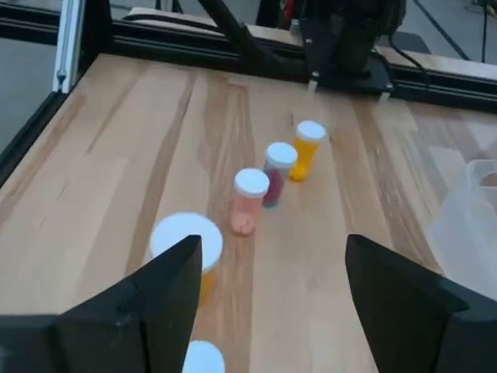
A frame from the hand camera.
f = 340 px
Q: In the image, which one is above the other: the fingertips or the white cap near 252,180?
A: The white cap near 252,180
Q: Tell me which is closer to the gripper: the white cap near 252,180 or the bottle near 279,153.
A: The white cap
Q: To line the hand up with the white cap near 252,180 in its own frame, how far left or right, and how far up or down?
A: Right by 0.5 cm / down by 3.0 cm
